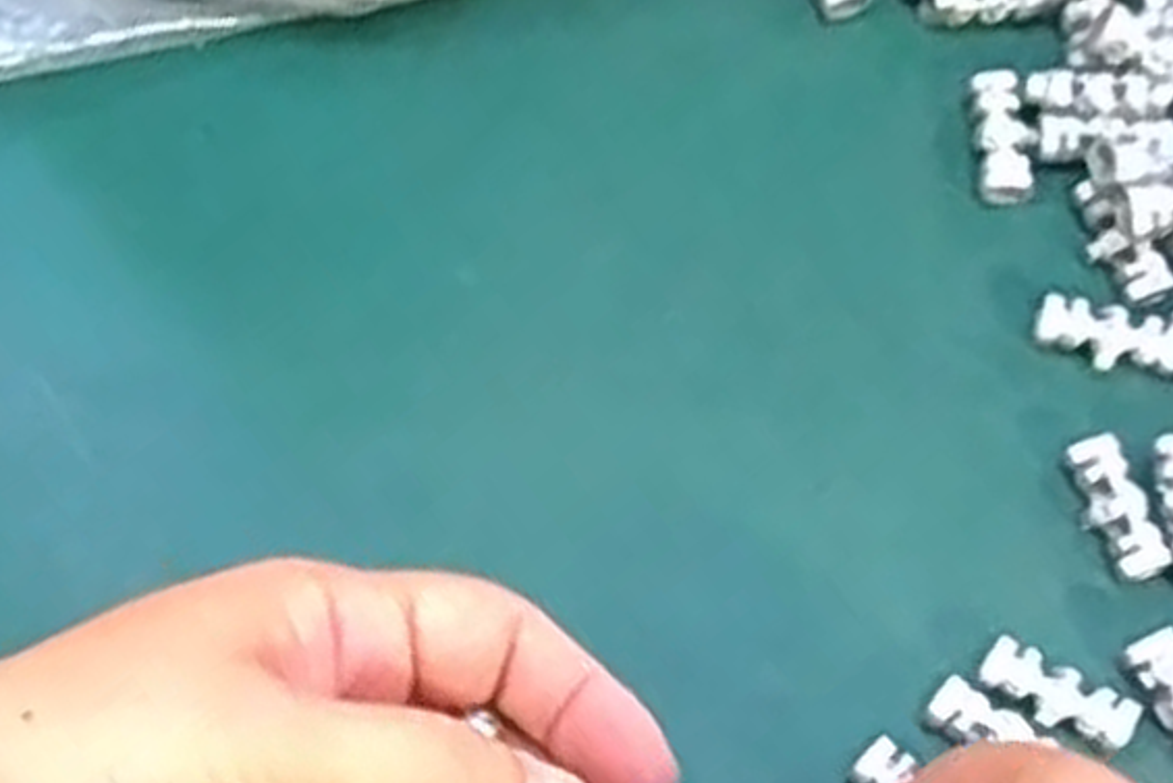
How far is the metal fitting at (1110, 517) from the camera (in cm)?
33.1
